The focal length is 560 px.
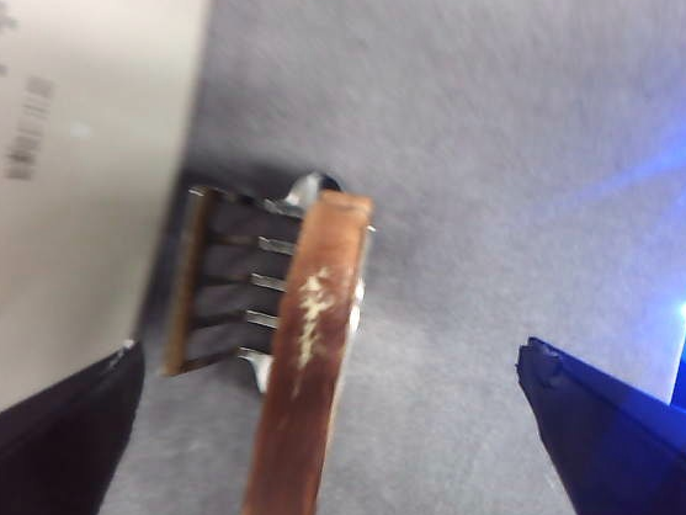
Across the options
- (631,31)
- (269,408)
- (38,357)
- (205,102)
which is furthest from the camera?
(205,102)

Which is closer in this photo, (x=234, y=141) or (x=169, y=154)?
(x=169, y=154)

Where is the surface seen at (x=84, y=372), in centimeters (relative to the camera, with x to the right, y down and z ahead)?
(-4.2, 1.9, 9.2)

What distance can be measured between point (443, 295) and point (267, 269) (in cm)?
9.0

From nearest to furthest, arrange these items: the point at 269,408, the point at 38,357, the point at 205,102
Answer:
the point at 269,408 → the point at 38,357 → the point at 205,102

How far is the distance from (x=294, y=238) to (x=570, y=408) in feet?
0.660

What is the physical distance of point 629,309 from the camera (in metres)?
0.258

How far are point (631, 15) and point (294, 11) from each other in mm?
157

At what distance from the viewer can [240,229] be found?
287 mm

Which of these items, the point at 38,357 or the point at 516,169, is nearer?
the point at 38,357

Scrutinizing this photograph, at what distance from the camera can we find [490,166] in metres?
0.265

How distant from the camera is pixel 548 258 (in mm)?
263

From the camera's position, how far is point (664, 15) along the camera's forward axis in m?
0.250

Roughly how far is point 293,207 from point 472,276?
0.094 meters

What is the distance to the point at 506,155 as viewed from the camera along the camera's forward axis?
10.38 inches

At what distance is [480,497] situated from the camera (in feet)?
0.205

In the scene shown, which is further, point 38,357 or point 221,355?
point 221,355

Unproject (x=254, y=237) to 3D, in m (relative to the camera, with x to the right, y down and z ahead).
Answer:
(-0.046, -0.010, 0.286)

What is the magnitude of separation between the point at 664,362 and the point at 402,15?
0.663 feet

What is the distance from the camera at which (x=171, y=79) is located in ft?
0.827

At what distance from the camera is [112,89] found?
8.26 inches

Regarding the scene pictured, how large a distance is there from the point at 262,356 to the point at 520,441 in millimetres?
131

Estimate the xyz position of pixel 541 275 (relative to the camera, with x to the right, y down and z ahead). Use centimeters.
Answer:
(9.3, 0.8, 26.4)
